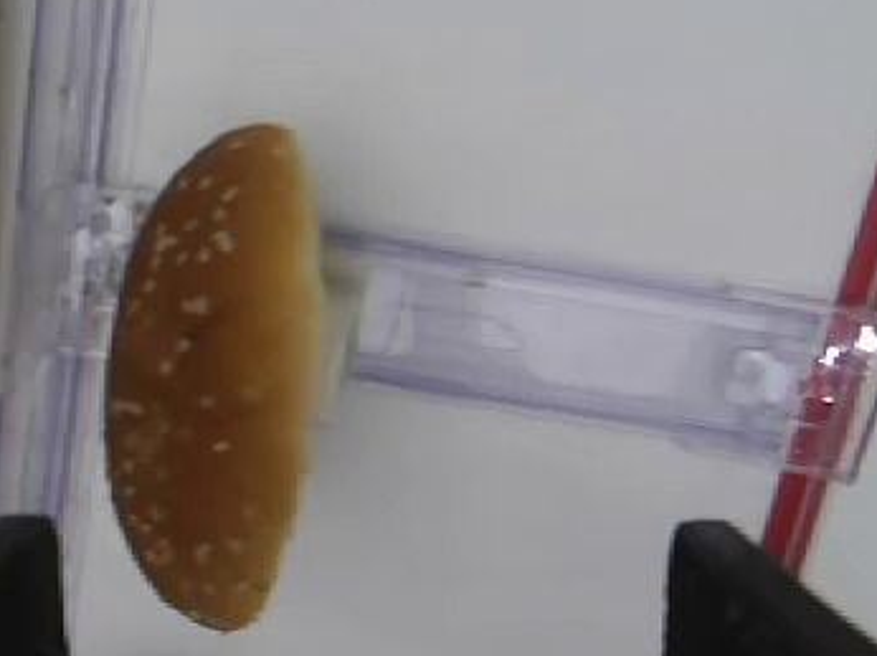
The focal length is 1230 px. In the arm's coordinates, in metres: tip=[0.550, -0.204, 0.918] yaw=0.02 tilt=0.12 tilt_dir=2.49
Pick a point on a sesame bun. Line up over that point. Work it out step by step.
Sesame bun: at (216, 338)
Where the gripper would land: (426, 221)
Error right in the image ≈ -0.029 m
Error up in the image ≈ 0.002 m
Image right, in the arm's axes = (cos(yaw), sin(yaw)) = (cos(0.02), sin(0.02)) = (1.000, 0.020)
Image up, in the arm's axes = (-sin(yaw), cos(yaw)) = (-0.020, 1.000)
Move = error right * image right + error up * image up = -0.029 * (1.000, 0.020) + 0.002 * (-0.020, 1.000) = (-0.029, 0.001) m
Target = tip + move = (0.550, -0.204) + (-0.029, 0.001) = (0.521, -0.203) m
Length of the move = sqrt((-0.029)^2 + 0.001^2) = 0.029 m
Lined up already (within 0.02 m)? 0.029 >= 0.02, so no
